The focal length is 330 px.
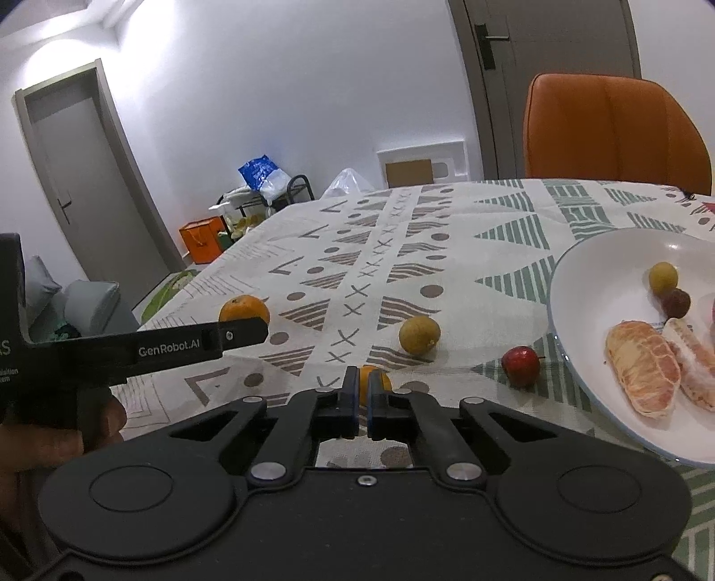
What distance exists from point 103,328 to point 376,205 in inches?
54.03

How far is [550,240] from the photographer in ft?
0.926

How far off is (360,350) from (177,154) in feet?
8.252

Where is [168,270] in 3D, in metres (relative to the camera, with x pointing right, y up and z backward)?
(-1.736, 0.217, -2.546)

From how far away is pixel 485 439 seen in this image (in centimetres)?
7.0

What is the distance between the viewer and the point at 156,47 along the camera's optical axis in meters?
1.479

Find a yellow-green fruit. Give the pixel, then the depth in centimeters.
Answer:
(418, 335), 21.4 centimeters

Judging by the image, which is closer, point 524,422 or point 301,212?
point 524,422

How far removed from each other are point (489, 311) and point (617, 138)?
2.069 ft

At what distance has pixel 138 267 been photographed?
223.0 cm

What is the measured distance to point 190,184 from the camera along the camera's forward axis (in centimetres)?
216.8

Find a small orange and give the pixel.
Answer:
(363, 384)

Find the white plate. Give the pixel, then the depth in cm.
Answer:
(589, 277), 19.9 cm

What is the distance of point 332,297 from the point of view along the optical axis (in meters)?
0.291

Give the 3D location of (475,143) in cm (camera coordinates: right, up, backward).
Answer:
(52.5, 73.7, -145.0)

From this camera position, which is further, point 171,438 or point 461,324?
point 461,324

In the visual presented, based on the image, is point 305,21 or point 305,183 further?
point 305,183

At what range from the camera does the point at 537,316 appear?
215mm

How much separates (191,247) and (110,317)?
1358 millimetres

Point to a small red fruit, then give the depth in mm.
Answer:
(520, 364), 171 mm

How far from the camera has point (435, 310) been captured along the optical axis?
250 millimetres
